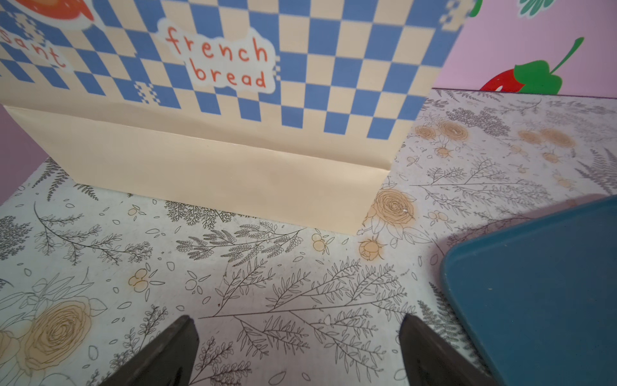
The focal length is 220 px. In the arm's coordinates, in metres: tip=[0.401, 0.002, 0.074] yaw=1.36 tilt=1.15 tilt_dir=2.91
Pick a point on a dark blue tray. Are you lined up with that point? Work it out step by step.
Dark blue tray: at (530, 279)
Spot straight below the gripper: (298, 344)
Gap right in the picture ≈ 0.178 m
Gap up in the picture ≈ 0.039 m
Picture right, in the arm's axes = (cos(yaw), sin(yaw)) = (cos(1.36), sin(1.36)) = (0.209, 0.978)
Picture up, in the arm's axes = (-sin(yaw), cos(yaw)) = (-0.978, 0.209)
Move = gap right * picture right + gap up * picture up = 0.178 * (0.209, 0.978) + 0.039 * (-0.978, 0.209) = (-0.001, 0.182) m
New position = tip + move = (0.401, 0.002) + (-0.001, 0.182) = (0.400, 0.184) m
Distance to move = sqrt((-0.001)^2 + 0.182^2) = 0.182 m
Lined up (within 0.02 m)? 0.182 >= 0.02, so no
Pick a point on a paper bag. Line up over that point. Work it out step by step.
Paper bag: at (241, 106)
Spot straight below the gripper: (298, 344)
Gap right in the picture ≈ -0.033 m
Gap up in the picture ≈ 0.089 m
Picture right, in the arm's axes = (cos(yaw), sin(yaw)) = (cos(1.36), sin(1.36)) = (0.209, 0.978)
Picture up, in the arm's axes = (-sin(yaw), cos(yaw)) = (-0.978, 0.209)
Move = gap right * picture right + gap up * picture up = -0.033 * (0.209, 0.978) + 0.089 * (-0.978, 0.209) = (-0.094, -0.014) m
New position = tip + move = (0.401, 0.002) + (-0.094, -0.014) = (0.307, -0.012) m
Distance to move = sqrt((-0.094)^2 + (-0.014)^2) = 0.095 m
Lined up before moving (within 0.02 m)? 0.095 >= 0.02, so no
